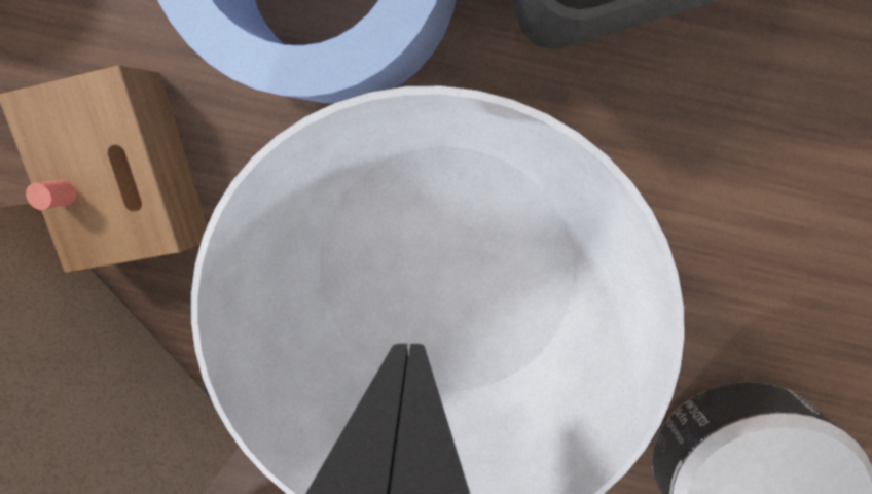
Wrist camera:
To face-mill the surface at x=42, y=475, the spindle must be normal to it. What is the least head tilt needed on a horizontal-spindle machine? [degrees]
0°
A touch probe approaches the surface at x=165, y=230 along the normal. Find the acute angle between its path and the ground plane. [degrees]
89°
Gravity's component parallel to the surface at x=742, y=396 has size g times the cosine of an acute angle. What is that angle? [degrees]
0°
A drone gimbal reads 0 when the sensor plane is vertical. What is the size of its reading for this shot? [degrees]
75°
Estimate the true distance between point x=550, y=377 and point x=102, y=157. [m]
0.224 m
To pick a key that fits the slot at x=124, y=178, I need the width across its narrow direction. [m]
0.009 m
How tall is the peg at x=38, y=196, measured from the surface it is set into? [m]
0.013 m
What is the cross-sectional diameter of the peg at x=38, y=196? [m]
0.011 m
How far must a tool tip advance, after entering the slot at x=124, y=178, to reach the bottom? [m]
0.011 m
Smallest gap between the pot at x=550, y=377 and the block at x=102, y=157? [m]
0.045 m
